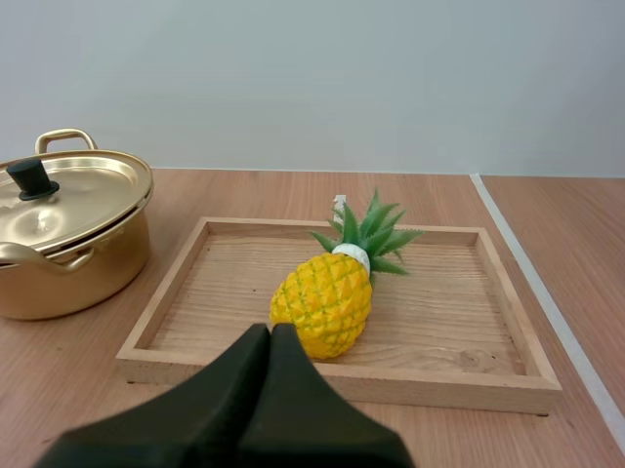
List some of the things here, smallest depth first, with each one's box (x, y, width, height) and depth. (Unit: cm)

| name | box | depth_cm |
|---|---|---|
| yellow toy pineapple | [270, 191, 152, 168] | 21.5 |
| gold metal pot | [0, 129, 153, 191] | 25.9 |
| wooden tray | [117, 218, 445, 196] | 26.1 |

